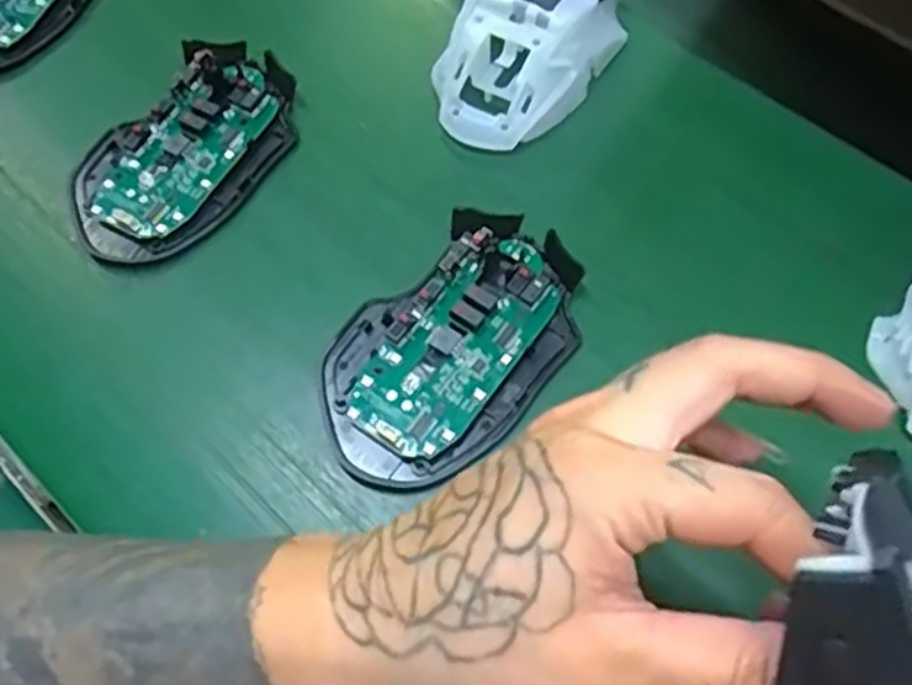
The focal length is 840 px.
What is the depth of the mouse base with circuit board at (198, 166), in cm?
36.7
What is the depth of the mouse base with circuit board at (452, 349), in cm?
31.7
